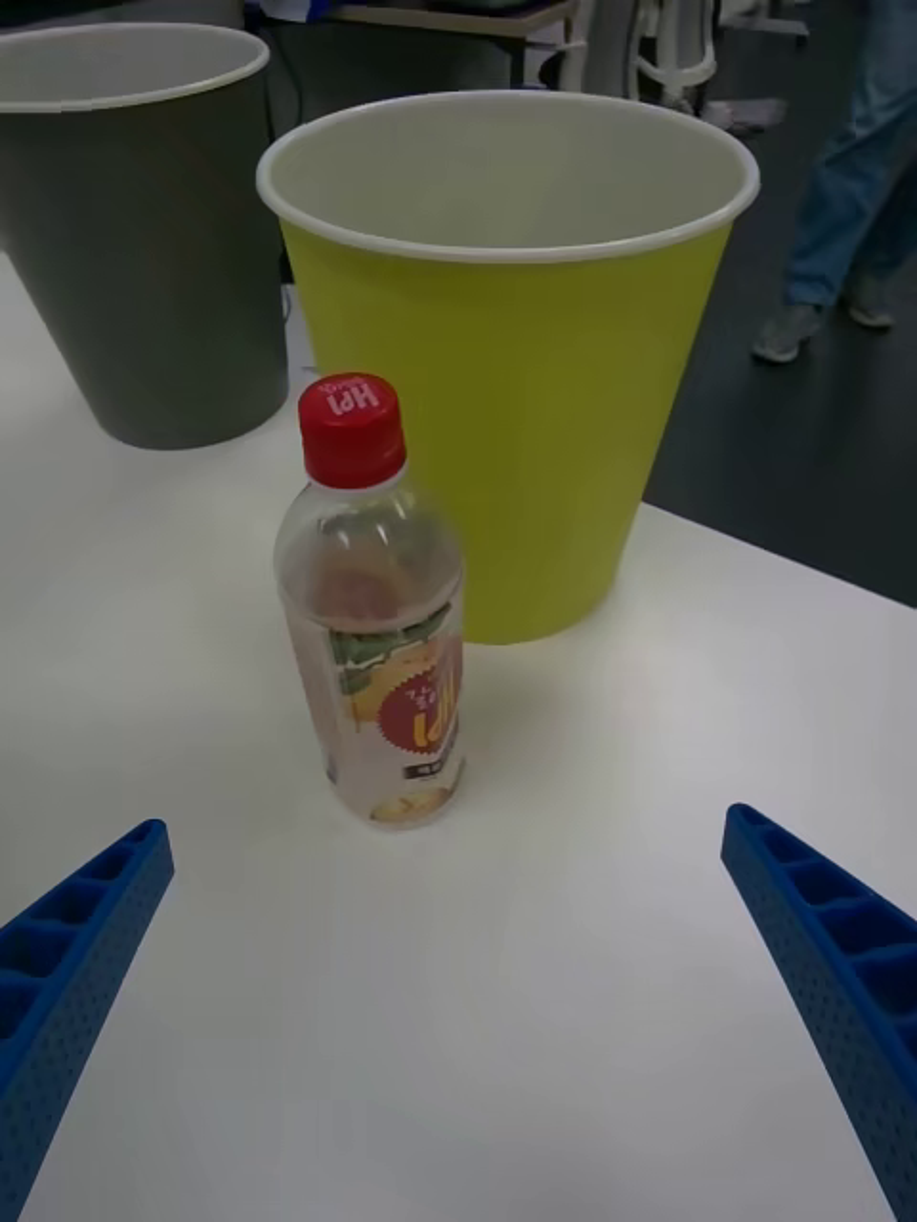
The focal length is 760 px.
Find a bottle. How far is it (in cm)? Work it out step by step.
Pixel: (384, 629)
Opposite edges: (281, 601), (461, 601)
Size in the image = 461 − 281 = 180 px
Actual size ≈ 6.3 cm
Depth = focal length × actual size / size in the image = 760 × 6.3 / 180 = 26.6 cm
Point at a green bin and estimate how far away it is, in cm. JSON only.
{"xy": [509, 363], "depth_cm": 28.5}
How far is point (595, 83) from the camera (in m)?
2.00
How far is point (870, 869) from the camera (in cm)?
33.0
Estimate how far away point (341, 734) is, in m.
0.30
